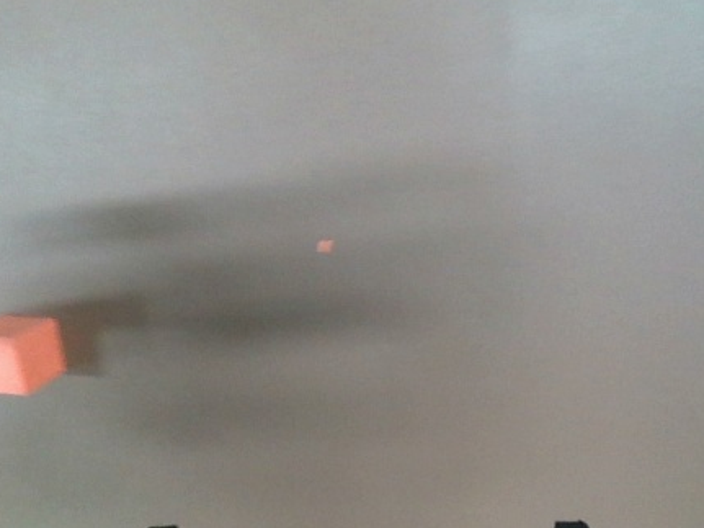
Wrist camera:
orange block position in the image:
x=8, y=352
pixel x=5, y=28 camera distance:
24.0 inches
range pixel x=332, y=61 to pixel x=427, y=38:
3.2 inches
